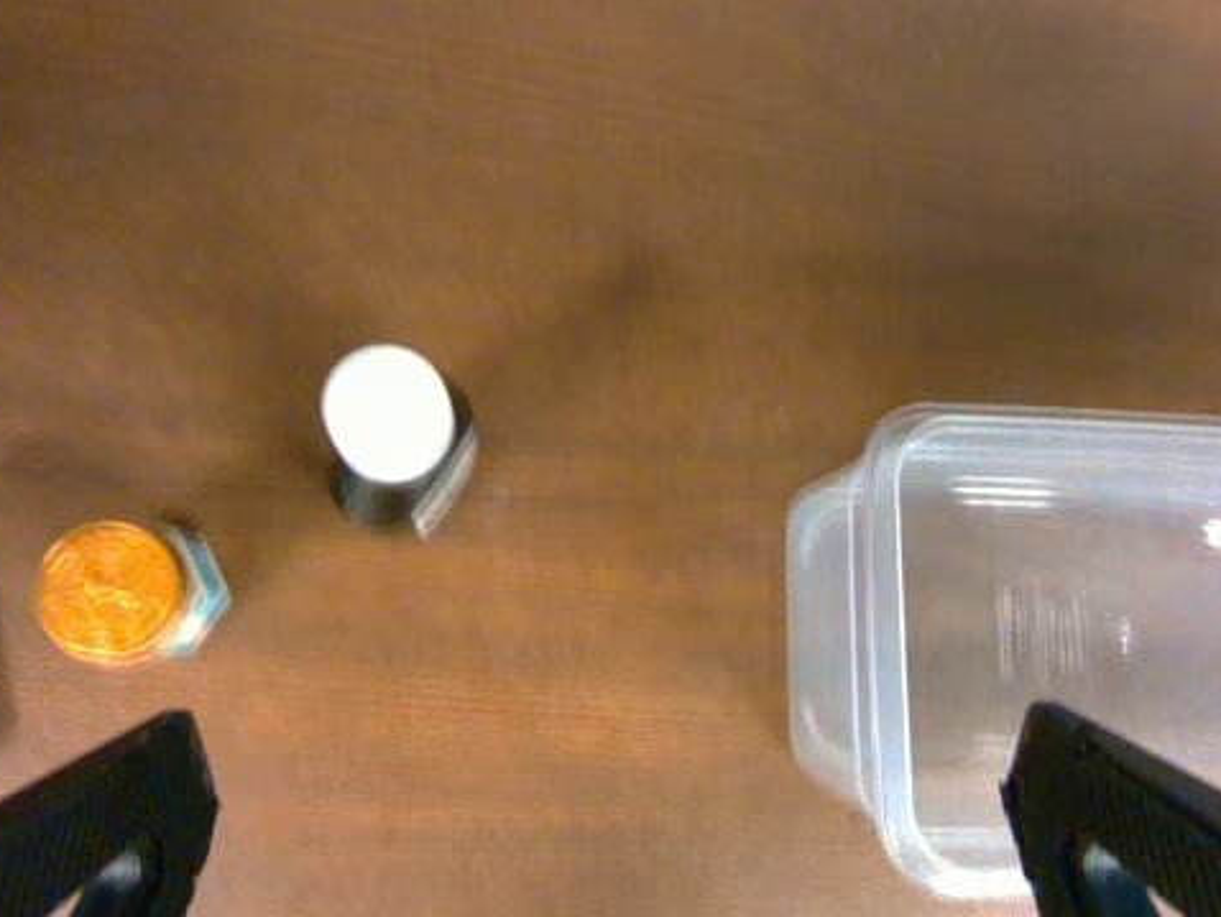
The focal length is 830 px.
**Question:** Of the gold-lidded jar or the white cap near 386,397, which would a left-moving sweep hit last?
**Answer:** the gold-lidded jar

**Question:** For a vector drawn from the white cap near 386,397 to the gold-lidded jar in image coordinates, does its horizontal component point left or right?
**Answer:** left

